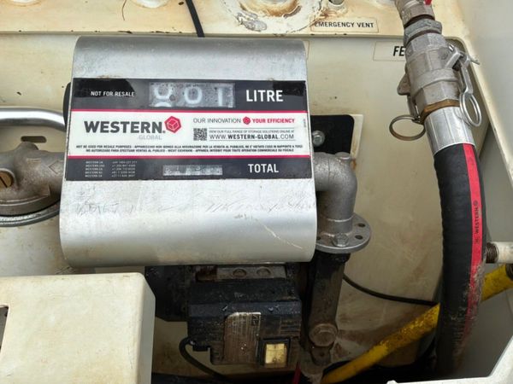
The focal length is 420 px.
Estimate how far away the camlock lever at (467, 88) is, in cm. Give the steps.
Edges: (462, 51), (468, 124)
Physical span ~ 7.5 cm
Apparent span = sqrt((468 - 462)**2 + (124 - 51)**2) = 73 px
Distance from the camera = focal length * physical span / apparent span = 420 * 7.5 / 73 = 43.2 cm
